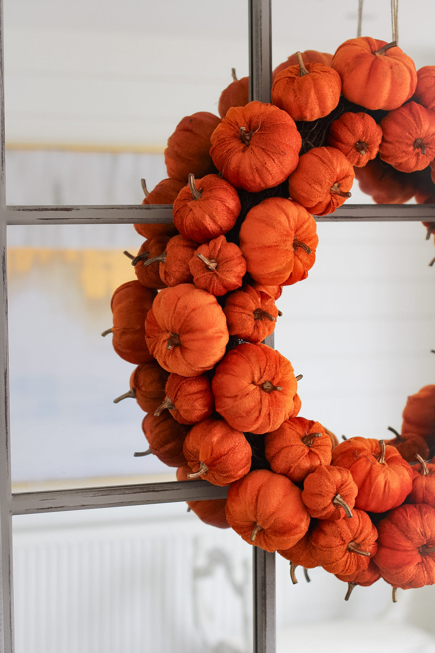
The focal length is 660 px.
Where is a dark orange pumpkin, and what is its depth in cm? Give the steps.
Position in the image: (256, 146)
Edges: (218, 169), (293, 122)
Apparent size = sqrt((293 - 218)^2 + (169 - 122)^2) = 89 px
Physical size: about 8.5 cm
Depth = focal length * physical size / apparent size = 660 * 8.5 / 89 = 63.0 cm
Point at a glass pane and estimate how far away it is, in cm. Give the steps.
Position in the image: (70, 359)
Edges: (61, 226), (82, 485)
Apparent size = sqrt((82 - 61)^2 + (485 - 226)^2) = 260 px
Physical size: about 27.8 cm
Depth = focal length * physical size / apparent size = 660 * 27.8 / 260 = 70.6 cm
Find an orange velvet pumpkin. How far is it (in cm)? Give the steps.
Position in the image: (186, 330)
Edges: (176, 286), (196, 375)
Apparent size = sqrt((196 - 176)^2 + (375 - 286)^2) = 91 px
Physical size: about 8.5 cm
Depth = focal length * physical size / apparent size = 660 * 8.5 / 91 = 61.6 cm
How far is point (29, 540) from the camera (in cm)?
71.8
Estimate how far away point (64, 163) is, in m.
0.71
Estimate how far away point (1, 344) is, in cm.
70.4
